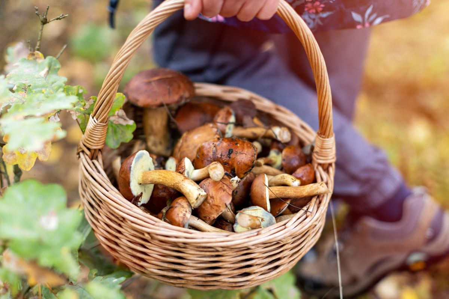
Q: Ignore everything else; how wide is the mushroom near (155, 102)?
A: 9.0 centimetres
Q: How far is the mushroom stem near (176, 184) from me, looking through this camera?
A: 54.6 centimetres
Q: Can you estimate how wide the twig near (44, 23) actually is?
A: 3.3 centimetres
